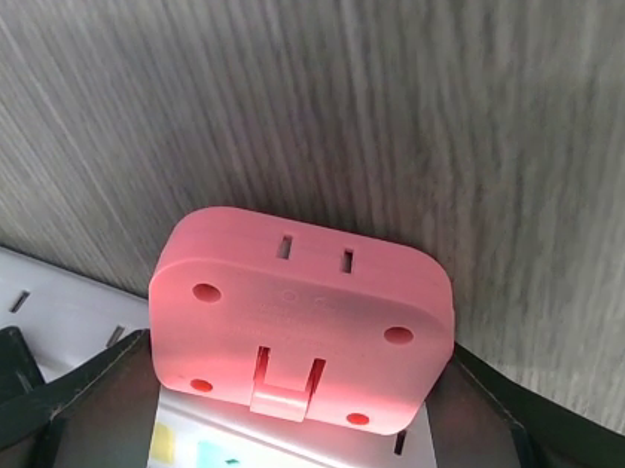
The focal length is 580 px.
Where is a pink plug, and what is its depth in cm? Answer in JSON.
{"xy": [289, 320], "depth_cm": 12.1}
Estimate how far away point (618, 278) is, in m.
0.116
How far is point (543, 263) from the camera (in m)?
0.119
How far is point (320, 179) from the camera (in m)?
0.119
